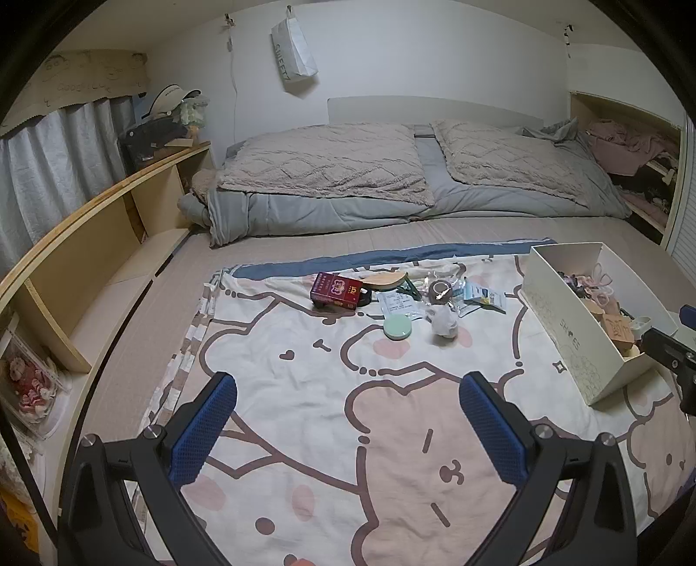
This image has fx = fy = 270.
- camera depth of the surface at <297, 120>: 95 cm.
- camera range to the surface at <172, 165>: 69 cm.
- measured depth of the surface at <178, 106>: 67 cm.
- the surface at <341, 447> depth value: 30 cm.
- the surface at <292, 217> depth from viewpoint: 76 cm.
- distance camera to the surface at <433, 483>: 25 cm.
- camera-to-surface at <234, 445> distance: 30 cm.
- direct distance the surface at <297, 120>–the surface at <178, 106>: 52 cm.
